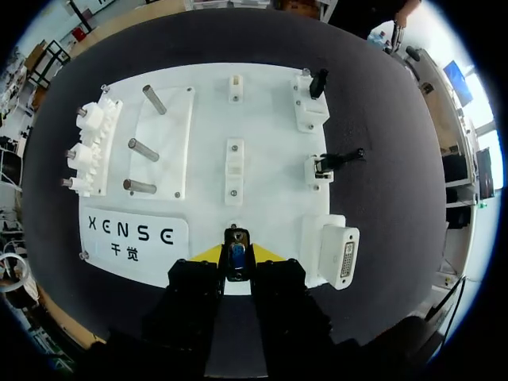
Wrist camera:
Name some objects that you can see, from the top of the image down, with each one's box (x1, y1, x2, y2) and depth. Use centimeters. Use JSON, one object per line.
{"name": "white task board", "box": [79, 64, 329, 287], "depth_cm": 15.9}
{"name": "white plastic block", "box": [291, 74, 329, 133], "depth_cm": 14.1}
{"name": "white plastic block", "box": [229, 75, 244, 104], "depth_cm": 15.4}
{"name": "metal peg", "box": [143, 85, 167, 115], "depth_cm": 10.6}
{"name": "metal peg", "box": [128, 138, 160, 162], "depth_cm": 9.9}
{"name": "white plastic block", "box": [225, 139, 244, 206], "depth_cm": 15.0}
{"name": "white plastic block", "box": [304, 156, 334, 190], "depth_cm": 14.2}
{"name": "metal peg", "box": [123, 179, 157, 194], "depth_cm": 9.6}
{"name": "white plastic block", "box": [319, 225, 360, 290], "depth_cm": 9.5}

